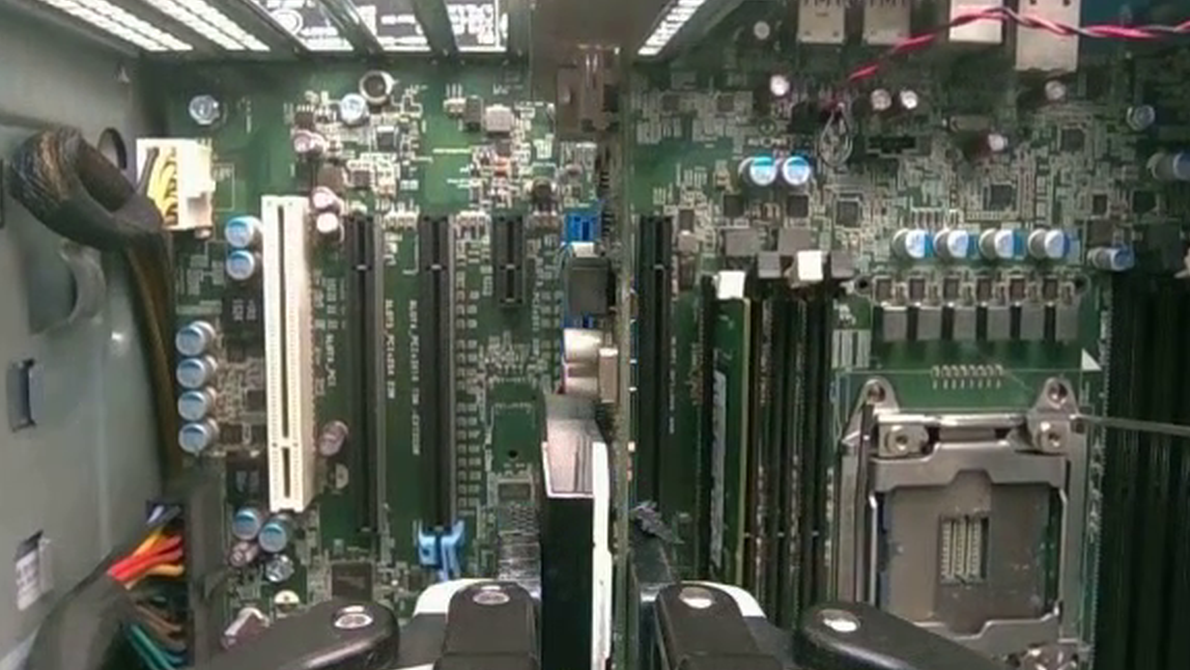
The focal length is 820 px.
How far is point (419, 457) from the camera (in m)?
0.23
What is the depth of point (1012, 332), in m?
0.24
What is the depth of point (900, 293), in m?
0.24
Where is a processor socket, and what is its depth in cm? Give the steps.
Pixel: (958, 529)
Opposite edges: (838, 517), (1081, 517)
Apparent size = 1081 − 838 = 243 px
Actual size ≈ 7.6 cm
Depth = focal length × actual size ÷ apparent size = 820 × 7.6 ÷ 243 = 25.6 cm
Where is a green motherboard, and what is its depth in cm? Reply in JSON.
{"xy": [401, 312], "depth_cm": 23.3}
